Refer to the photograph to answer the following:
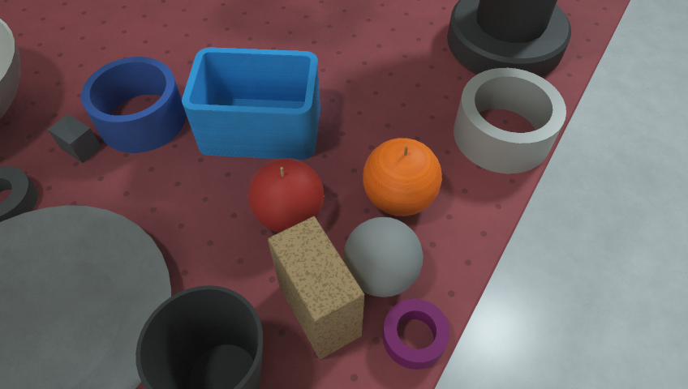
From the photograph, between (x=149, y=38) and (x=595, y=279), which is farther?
(x=595, y=279)

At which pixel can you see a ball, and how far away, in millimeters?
[383,256], 418 millimeters

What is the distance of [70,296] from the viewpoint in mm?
464

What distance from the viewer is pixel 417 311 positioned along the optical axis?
1.447 ft

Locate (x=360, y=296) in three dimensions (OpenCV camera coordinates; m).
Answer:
(0.012, 0.071, 0.374)

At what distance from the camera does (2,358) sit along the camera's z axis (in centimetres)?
43.4

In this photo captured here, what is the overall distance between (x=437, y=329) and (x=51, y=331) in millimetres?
319

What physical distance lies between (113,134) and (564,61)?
0.509 metres

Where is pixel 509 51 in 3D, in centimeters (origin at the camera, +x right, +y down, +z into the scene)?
(18.3, -15.8, 59.1)

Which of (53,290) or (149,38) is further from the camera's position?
(149,38)

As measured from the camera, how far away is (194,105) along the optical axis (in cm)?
50.1

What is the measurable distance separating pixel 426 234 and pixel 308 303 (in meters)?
0.170

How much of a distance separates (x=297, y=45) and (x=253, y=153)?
176 millimetres

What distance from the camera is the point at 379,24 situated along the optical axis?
67.1 cm

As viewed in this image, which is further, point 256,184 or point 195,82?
point 195,82

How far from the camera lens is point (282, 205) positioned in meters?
0.456

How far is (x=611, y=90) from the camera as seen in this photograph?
1.827m

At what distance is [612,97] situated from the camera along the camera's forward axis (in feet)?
5.931
